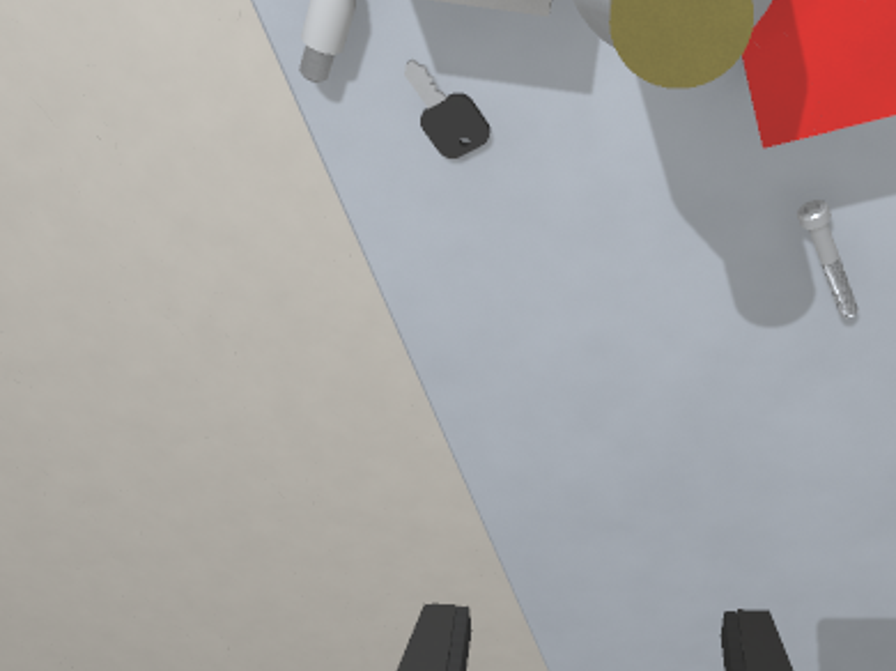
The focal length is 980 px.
### Project the fingertip-to-bolt at (828, 253) vector onto the approach axis: how long is it?
~25.8 cm

### Is the block at (828, 40) at a distance of less than 50 cm from the tips of the gripper fingers?
yes

### Still short of the key at (446, 116) after the jaws advance 20 cm straight ahead?
yes

### Does aligning the hand with the plug at (327, 24) involve moving right?
no

### Is the key at (446, 116) on the gripper's right or left side?
left

